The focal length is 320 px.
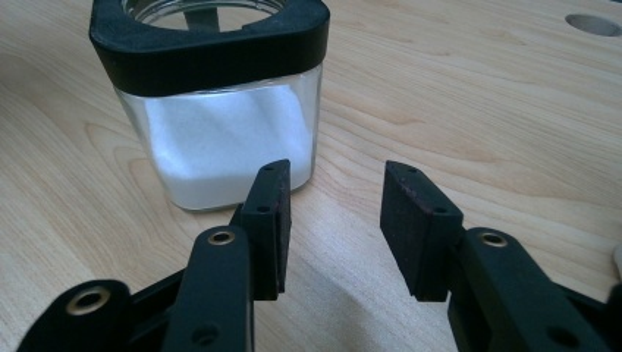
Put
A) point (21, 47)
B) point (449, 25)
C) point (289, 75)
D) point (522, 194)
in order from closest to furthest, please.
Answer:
1. point (289, 75)
2. point (522, 194)
3. point (21, 47)
4. point (449, 25)

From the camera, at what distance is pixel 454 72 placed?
0.24 metres

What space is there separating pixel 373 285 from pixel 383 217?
37 millimetres

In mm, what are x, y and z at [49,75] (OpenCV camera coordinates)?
(-178, -68, 216)

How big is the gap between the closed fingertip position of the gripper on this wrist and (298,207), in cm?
4.2

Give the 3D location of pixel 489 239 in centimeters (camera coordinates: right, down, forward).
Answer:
(3.9, 1.4, 6.9)

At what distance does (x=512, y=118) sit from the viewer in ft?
0.67

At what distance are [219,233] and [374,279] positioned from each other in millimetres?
79

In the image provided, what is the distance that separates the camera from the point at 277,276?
0.255 feet

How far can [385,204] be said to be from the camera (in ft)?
0.34

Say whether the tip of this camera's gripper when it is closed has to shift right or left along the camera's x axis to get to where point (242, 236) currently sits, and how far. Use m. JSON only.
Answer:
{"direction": "left", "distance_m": 0.024}

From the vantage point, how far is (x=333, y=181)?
0.16 m

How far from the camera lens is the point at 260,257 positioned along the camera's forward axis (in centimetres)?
7.6

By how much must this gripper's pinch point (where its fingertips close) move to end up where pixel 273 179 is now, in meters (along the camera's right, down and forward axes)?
(-0.019, -0.005, -0.023)

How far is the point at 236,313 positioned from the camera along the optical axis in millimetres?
51

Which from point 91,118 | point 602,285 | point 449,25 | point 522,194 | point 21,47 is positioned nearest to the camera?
point 602,285

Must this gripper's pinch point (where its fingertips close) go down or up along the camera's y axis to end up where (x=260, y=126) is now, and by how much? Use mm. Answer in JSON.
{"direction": "up", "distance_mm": 25}

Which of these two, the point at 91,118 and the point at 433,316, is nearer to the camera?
the point at 433,316

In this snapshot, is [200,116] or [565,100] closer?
[200,116]

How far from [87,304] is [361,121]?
0.545ft

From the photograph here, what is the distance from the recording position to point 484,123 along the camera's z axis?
19.8 cm

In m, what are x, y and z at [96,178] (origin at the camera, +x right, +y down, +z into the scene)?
(-0.107, 0.001, 0.158)

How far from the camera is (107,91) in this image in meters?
0.21

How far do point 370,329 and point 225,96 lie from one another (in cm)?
9.7

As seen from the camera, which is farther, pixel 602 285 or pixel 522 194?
pixel 522 194

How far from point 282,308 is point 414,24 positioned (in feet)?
0.90

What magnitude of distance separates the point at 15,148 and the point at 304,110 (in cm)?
16.3
